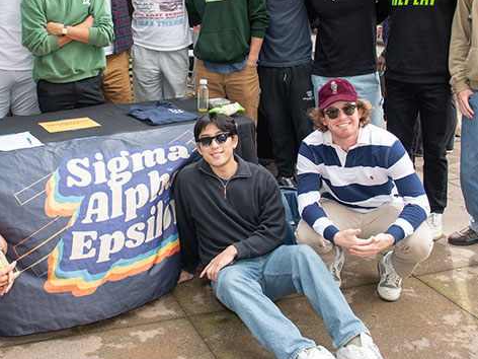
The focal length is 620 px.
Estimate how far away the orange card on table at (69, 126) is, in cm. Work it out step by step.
Opposite edges: (43, 128), (96, 121)
True span ~ 33.4 cm
Span in the image = sqrt((96 - 43)**2 + (128 - 121)**2) = 53 px
Distance = focal length * true span / span in the image = 620 * 33.4 / 53 = 390.7 cm
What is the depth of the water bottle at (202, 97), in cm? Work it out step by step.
Opposite edges: (202, 78), (202, 111)
True span ~ 23.0 cm
Span in the image = 111 - 78 = 33 px
Distance = focal length * true span / span in the image = 620 * 23.0 / 33 = 432.1 cm
